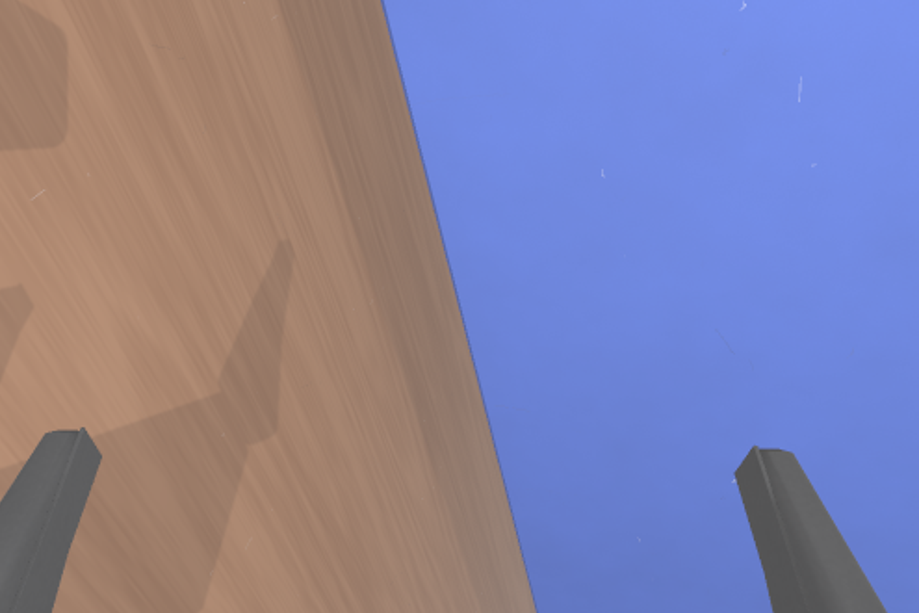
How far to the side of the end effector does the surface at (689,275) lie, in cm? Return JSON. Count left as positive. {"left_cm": -11.0}
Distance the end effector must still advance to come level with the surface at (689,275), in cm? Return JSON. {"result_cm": 15.1}
